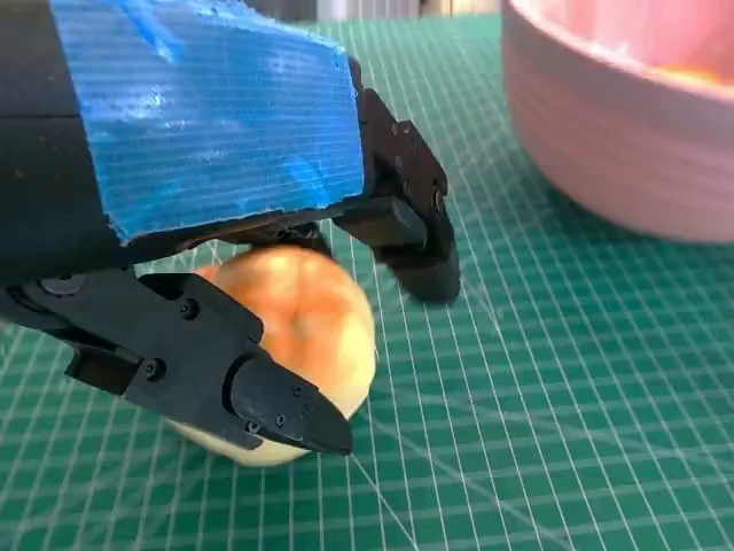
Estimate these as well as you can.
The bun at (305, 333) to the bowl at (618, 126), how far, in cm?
12.5 centimetres
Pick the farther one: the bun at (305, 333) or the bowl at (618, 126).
The bowl
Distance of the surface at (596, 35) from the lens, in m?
0.260 metres
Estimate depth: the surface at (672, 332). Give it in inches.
7.1 inches
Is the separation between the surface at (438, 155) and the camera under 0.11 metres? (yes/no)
No
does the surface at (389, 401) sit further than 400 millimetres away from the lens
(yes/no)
No
